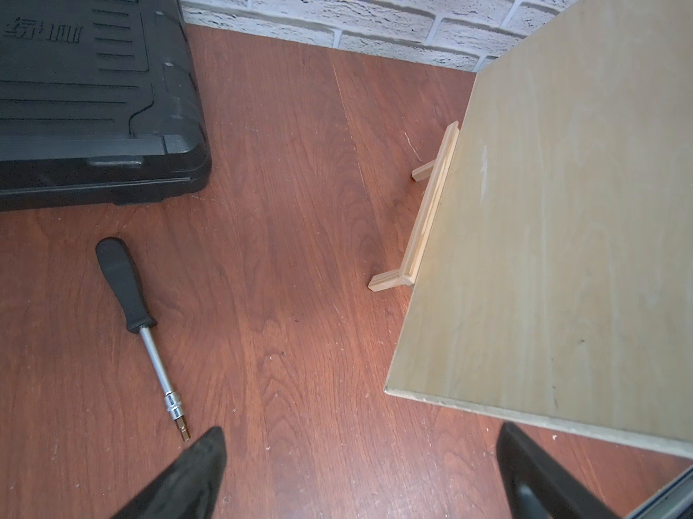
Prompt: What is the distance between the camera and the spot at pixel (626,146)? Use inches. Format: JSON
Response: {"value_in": 6.6}

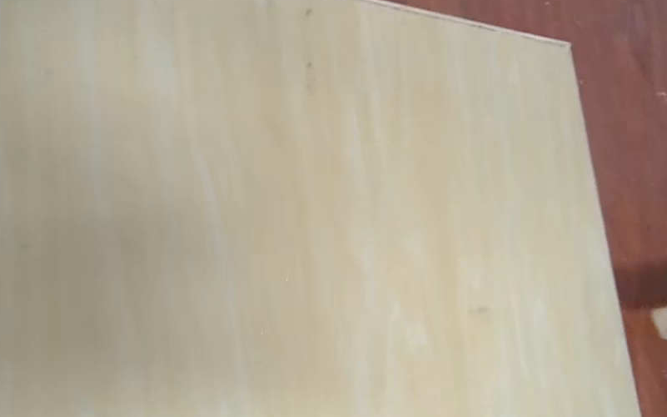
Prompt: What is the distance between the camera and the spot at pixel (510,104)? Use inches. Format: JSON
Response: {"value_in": 12.9}

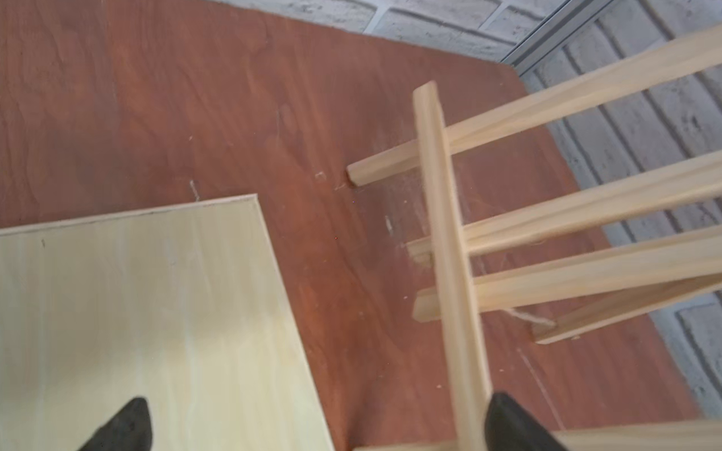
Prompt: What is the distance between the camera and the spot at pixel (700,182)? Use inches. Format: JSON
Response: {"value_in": 7.1}

